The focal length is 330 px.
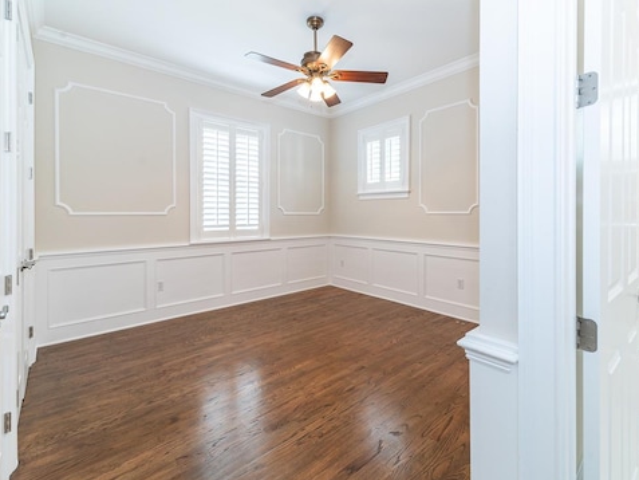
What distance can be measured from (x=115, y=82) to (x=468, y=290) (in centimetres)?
424

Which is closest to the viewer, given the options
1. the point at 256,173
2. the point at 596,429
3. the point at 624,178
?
the point at 596,429

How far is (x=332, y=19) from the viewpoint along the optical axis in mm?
2647

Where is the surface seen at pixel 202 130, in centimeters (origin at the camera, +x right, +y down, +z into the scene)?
(-137, -131, 393)

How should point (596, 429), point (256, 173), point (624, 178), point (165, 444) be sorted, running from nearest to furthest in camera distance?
point (596, 429), point (624, 178), point (165, 444), point (256, 173)

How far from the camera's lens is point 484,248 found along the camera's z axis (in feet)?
2.96

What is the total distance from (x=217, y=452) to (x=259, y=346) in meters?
1.29

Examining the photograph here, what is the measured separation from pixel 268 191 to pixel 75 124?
214cm

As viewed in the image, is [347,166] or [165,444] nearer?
[165,444]

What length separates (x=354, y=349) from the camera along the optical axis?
9.64 ft

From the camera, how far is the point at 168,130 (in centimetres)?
368

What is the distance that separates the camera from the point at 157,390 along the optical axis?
2.36m

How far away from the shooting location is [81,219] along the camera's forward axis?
10.7ft

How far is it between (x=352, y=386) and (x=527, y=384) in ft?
5.52

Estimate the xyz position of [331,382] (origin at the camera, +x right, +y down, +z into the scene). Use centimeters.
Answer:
(9, 100, 240)

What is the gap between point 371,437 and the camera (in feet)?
6.01

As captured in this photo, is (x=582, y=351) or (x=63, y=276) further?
(x=63, y=276)

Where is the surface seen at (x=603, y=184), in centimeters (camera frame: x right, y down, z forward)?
(69, -14, 76)

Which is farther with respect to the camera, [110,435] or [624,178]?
[110,435]

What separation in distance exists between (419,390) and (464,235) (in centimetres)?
197

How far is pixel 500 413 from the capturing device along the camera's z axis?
875mm

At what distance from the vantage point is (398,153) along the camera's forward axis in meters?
4.22

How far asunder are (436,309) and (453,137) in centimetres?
200
